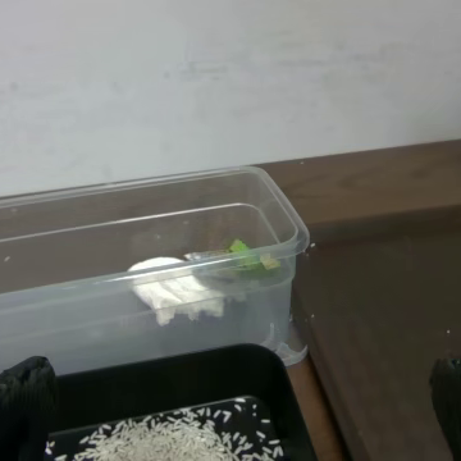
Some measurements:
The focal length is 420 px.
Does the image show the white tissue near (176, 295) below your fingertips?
No.

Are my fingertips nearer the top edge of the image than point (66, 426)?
Yes.

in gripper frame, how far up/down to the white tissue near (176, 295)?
0.08m down.

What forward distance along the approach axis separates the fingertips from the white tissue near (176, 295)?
0.14m.

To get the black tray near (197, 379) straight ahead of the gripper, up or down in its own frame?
Down.

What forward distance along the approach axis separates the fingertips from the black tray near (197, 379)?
0.13m.

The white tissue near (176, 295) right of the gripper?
No.

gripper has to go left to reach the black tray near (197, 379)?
Yes.

